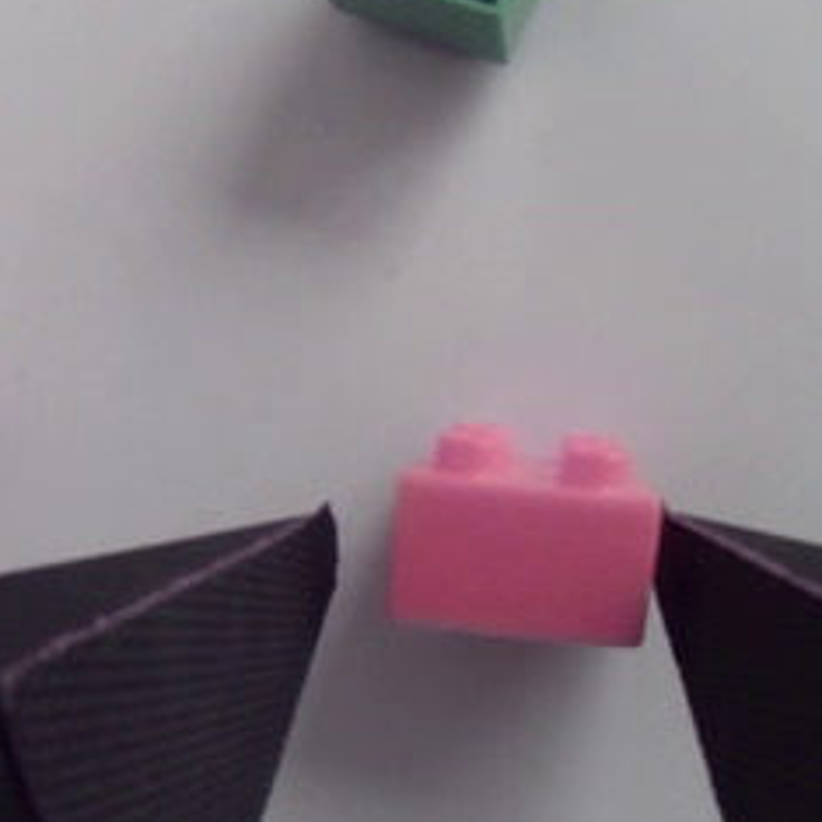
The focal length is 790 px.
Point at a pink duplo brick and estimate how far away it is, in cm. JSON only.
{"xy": [526, 554], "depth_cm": 9.2}
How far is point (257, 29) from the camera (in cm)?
13.0
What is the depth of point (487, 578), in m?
0.092
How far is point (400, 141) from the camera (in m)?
0.127
